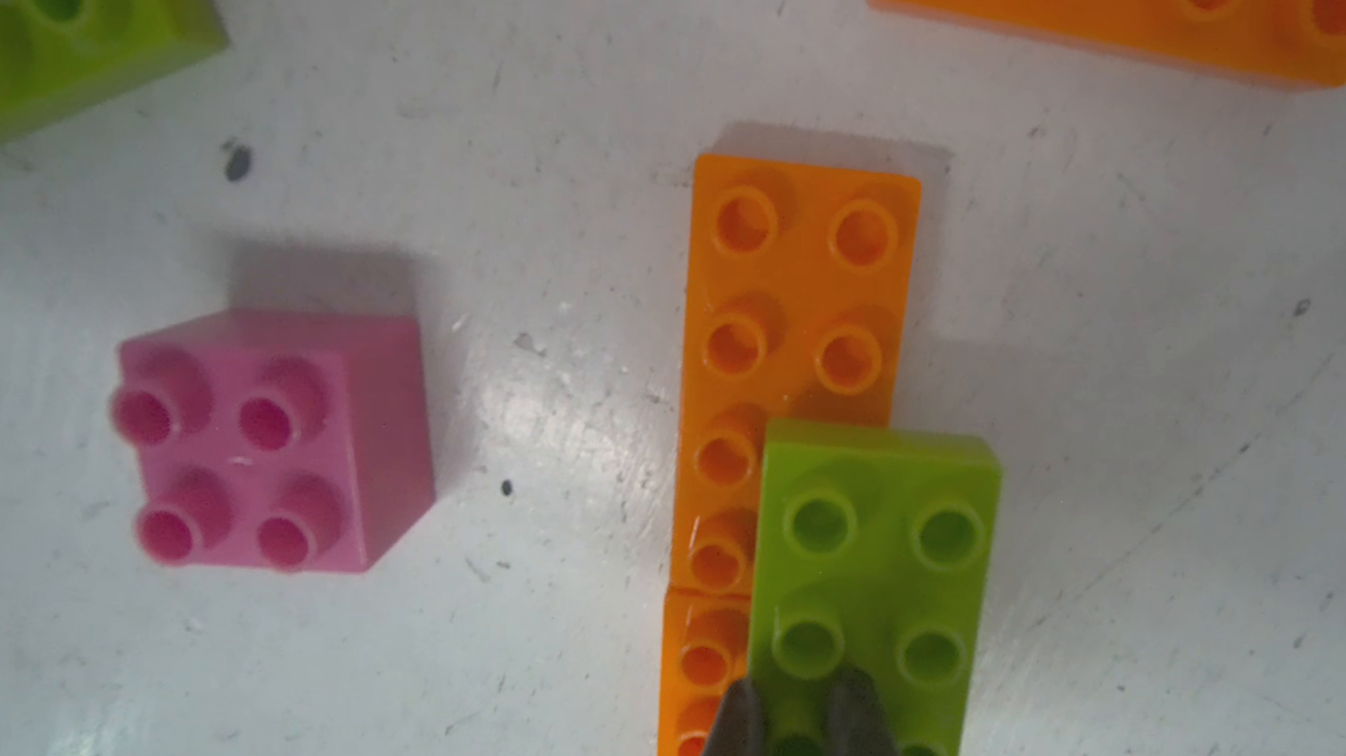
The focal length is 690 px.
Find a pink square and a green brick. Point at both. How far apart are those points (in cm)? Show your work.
Pink square: at (268, 411), depth ≈ 9.5 cm
Green brick: at (879, 506), depth ≈ 8.9 cm
Offset across the image ≈ 8.4 cm
Depth offset = 9.5 − 8.9 = 0.6 cm
Straight-line distance = √(offset across the image² + depth offset²) = √(8.4² + 0.6²) = 8.4 cm
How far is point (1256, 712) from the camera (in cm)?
11.9
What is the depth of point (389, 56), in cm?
9.8
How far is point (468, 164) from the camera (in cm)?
10.2
